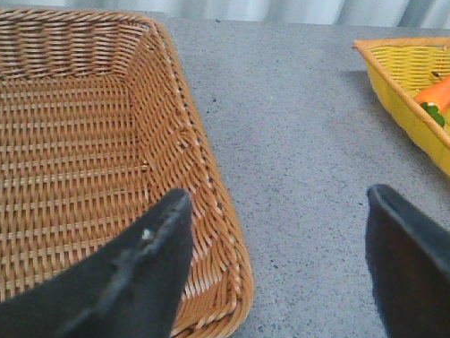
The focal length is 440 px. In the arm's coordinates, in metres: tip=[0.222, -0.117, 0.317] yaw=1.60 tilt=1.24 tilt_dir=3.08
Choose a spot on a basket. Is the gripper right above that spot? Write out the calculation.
Basket: pixel (97, 130)
Spot straight below the gripper: below the picture
Error right in the picture ≈ -0.105 m
Error up in the picture ≈ 0.220 m
Picture right, in the arm's axes = (cos(yaw), sin(yaw)) = (cos(1.60), sin(1.60)) = (-0.029, 1.000)
Picture up, in the arm's axes = (-sin(yaw), cos(yaw)) = (-1.000, -0.029)
Move = error right · picture right + error up · picture up = -0.105 · (-0.029, 1.000) + 0.220 · (-1.000, -0.029) = (-0.217, -0.111) m
Target = tip + move = (0.222, -0.117) + (-0.217, -0.111) = (0.005, -0.228) m
Distance to move = √((-0.217)² + (-0.111)²) = 0.244 m
Lined up (within 0.02 m)? 0.244 ≥ 0.02, so no
